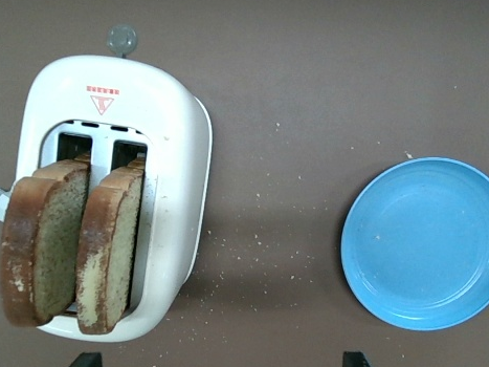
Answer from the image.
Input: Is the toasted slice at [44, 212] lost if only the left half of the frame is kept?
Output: no
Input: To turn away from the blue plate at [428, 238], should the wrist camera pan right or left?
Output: left
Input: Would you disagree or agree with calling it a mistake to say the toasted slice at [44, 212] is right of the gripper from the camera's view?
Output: agree
